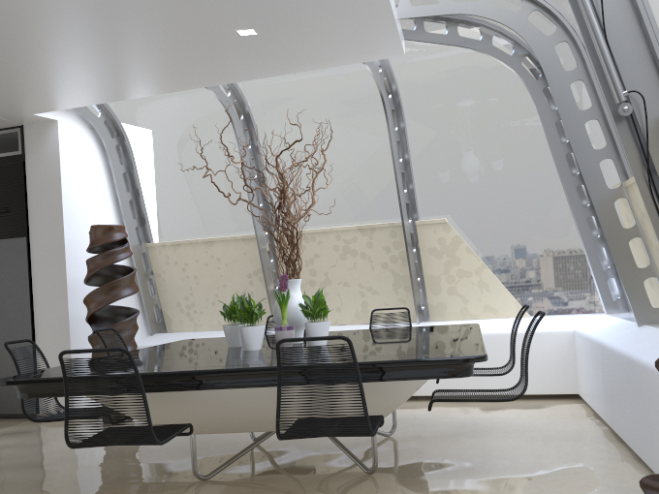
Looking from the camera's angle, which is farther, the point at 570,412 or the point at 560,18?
the point at 570,412

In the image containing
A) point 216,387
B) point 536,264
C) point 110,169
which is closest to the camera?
point 216,387

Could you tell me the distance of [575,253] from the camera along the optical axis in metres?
7.87

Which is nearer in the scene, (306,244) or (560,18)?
(560,18)

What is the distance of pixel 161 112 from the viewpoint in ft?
29.3

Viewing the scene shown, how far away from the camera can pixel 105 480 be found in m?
5.41

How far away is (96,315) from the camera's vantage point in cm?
817

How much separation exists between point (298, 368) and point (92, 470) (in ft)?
8.63

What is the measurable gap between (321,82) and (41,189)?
9.63 ft

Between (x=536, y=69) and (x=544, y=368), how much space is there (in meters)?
2.64

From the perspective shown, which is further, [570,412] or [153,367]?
[570,412]

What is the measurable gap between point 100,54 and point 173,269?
138 inches

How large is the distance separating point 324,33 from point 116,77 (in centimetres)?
190

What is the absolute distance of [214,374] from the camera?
421cm

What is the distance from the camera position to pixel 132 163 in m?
9.34

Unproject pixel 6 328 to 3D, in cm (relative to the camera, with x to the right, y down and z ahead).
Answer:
(-321, 82, 871)

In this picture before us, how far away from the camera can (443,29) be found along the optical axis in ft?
23.9

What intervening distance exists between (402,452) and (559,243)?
3.13 metres

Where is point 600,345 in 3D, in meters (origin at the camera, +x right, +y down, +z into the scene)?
(1.93, 0.70, 6.00)

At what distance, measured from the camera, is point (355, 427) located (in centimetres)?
405

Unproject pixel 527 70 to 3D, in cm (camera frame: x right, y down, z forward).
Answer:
(175, -156, 754)

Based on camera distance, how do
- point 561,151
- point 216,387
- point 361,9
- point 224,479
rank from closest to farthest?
point 216,387
point 224,479
point 361,9
point 561,151

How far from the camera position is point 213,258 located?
30.3 feet
